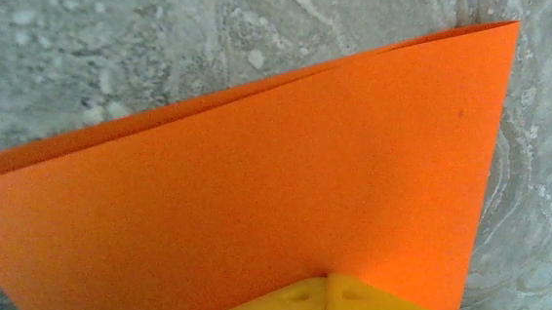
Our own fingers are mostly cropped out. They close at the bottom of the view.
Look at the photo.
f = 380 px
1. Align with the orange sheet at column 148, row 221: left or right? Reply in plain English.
Horizontally, the orange sheet at column 148, row 221 is offset from the gripper to the left.
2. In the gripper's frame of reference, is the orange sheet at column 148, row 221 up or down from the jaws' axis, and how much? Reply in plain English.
In the eye-in-hand camera, the up/down gap between the gripper's aim and the orange sheet at column 148, row 221 is 3.6 cm up.
